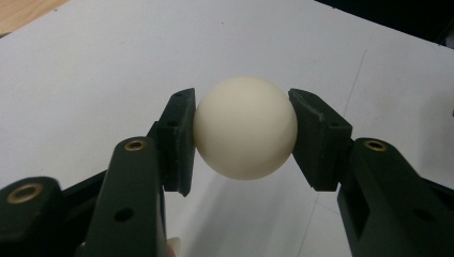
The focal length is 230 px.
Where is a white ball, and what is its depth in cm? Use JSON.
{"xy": [244, 118], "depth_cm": 8.4}
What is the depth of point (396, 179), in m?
0.06
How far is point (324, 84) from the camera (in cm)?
22.1
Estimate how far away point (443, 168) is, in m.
0.18
